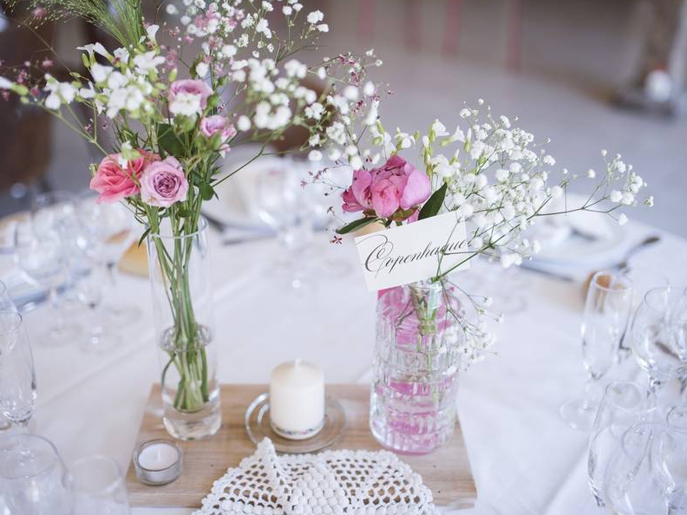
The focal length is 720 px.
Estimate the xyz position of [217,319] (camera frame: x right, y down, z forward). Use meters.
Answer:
(-0.25, 0.12, 1.39)

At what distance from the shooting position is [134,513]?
97 centimetres

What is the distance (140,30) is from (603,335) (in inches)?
32.8

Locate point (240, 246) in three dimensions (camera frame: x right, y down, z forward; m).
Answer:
(-0.23, -0.02, 1.62)

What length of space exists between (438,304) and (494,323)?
45 centimetres

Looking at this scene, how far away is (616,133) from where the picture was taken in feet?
14.8

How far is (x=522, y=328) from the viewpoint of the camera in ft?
4.51

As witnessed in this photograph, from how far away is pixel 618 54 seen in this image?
19.9ft

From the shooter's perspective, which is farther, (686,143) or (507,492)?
(686,143)

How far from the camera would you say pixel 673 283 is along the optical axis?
4.89 ft

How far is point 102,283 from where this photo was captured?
1.40m

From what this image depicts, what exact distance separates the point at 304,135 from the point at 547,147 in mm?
2285

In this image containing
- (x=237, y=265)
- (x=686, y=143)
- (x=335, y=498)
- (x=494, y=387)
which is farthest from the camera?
(x=686, y=143)

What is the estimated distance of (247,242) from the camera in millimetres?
1632

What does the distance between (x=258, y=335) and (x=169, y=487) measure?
0.41 meters

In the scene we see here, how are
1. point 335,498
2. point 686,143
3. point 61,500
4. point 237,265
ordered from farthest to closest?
point 686,143 > point 237,265 > point 335,498 > point 61,500

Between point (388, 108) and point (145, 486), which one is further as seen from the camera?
point (388, 108)

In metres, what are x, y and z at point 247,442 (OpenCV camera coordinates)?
(-0.14, 0.28, 1.07)

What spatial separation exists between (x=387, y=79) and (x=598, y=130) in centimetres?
157

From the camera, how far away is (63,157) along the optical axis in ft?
13.4

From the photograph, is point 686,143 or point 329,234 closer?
point 329,234

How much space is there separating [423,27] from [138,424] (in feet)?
20.7

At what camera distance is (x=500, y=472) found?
3.45ft
